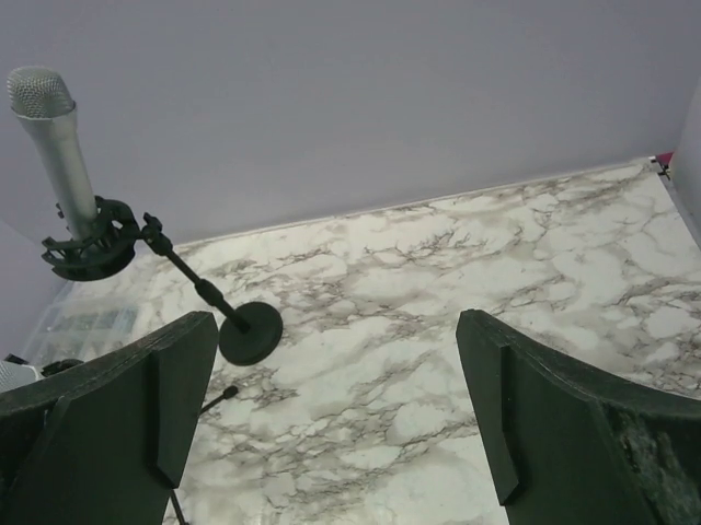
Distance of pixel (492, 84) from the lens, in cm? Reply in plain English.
Close to 58.7 centimetres.
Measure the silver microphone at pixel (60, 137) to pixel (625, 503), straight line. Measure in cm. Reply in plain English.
Approximately 47.0 centimetres.
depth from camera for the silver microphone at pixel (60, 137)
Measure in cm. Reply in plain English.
That's 38.6 centimetres.
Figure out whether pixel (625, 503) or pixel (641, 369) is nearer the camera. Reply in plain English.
That would be pixel (625, 503).
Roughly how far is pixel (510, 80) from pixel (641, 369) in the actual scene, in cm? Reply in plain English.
They're about 40.2 centimetres apart.
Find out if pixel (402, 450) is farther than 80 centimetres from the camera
No
